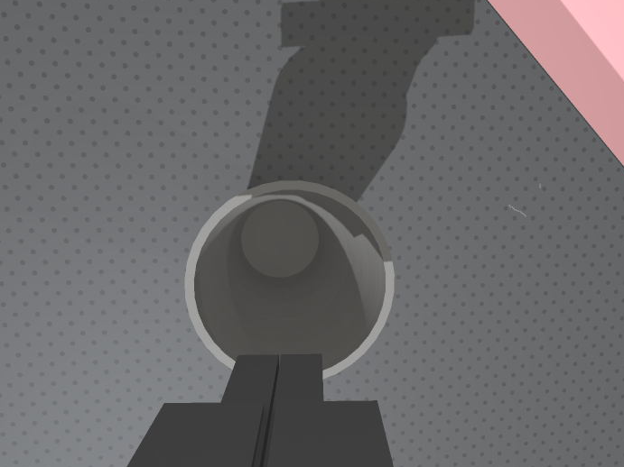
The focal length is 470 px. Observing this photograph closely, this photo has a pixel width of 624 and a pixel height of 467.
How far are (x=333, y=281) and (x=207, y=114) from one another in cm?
11.4

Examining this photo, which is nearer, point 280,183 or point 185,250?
point 280,183

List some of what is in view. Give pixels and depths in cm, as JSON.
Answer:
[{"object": "cup", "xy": [290, 276], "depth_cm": 26.1}]

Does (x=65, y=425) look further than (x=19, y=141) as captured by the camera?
Yes

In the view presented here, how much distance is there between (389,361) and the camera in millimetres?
279

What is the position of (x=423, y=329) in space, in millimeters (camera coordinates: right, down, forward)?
(66, 57, 279)

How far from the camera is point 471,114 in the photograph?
10.41 inches

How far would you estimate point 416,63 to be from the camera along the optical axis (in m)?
0.257

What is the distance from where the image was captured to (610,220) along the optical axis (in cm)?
28.2

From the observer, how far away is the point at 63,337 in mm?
257

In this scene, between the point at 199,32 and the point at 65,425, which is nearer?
the point at 199,32

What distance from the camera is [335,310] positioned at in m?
0.195

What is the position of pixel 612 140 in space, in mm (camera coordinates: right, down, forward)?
(700, -218, 1086)

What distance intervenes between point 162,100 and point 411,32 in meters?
0.140

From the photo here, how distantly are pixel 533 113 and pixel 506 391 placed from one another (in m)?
0.169

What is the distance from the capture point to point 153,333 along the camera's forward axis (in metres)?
0.262

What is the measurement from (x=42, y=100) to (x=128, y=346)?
139mm

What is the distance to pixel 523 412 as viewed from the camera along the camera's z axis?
0.293 metres
